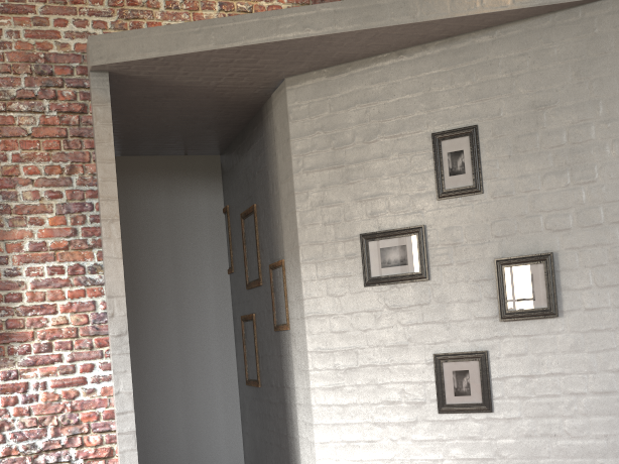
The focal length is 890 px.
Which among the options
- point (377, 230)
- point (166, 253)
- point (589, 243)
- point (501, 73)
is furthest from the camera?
point (166, 253)

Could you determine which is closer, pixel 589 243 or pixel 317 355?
pixel 589 243

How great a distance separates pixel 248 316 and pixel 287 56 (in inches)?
97.4

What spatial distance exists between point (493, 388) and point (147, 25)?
295 centimetres

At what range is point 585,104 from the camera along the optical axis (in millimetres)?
4620

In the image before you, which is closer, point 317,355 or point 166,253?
point 317,355

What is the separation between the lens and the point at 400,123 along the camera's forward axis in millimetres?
5194

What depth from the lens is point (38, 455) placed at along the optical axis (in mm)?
5057

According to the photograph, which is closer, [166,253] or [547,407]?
[547,407]

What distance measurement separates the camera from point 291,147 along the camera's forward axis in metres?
5.59

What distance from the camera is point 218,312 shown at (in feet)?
25.2

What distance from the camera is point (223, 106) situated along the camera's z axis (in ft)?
20.5

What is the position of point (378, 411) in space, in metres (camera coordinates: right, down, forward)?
(0.40, 1.05, 5.17)

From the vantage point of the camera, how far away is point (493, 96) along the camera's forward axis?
4.90m

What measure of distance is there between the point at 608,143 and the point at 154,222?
4208mm

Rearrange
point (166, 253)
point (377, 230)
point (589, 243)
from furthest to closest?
point (166, 253) → point (377, 230) → point (589, 243)

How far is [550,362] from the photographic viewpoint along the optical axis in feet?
15.2

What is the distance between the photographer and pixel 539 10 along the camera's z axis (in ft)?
15.5

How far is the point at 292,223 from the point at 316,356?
33.4 inches

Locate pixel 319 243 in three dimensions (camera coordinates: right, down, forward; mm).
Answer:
(60, 72, 5452)

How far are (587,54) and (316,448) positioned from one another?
2748mm

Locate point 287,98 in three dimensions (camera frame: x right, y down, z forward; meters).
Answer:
(-0.13, -0.82, 5.63)

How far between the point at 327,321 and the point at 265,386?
1.48 meters
